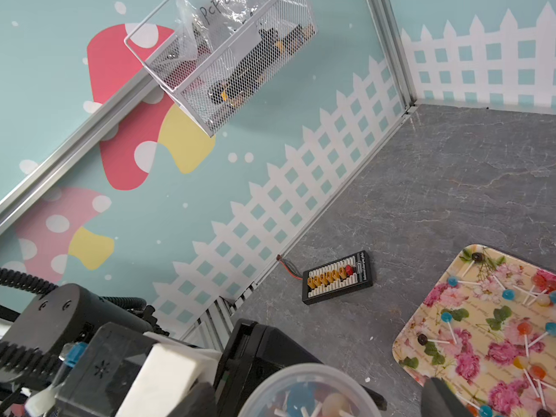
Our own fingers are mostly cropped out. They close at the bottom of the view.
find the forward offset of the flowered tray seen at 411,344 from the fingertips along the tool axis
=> 0.257 m
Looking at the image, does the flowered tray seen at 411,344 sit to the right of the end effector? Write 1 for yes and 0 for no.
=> 1
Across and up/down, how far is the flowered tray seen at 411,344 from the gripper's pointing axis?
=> 0.143 m right, 0.229 m down
